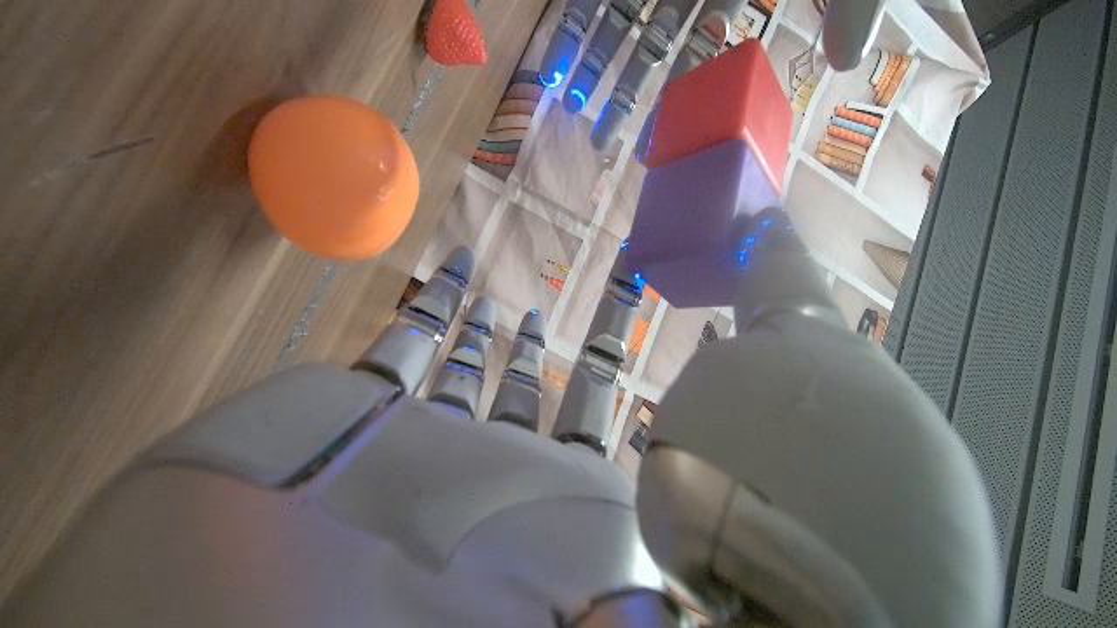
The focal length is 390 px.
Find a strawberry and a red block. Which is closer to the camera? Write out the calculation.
Strawberry: pixel (456, 42), depth ≈ 28.4 cm
Red block: pixel (723, 103), depth ≈ 13.2 cm
Compare the depths: 13.2 < 28.4
Closer: red block
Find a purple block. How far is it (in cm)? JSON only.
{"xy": [704, 192], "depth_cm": 12.5}
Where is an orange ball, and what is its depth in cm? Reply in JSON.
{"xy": [332, 159], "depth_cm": 17.2}
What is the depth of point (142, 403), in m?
0.19
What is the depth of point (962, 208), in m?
1.47
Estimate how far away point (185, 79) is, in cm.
14.2
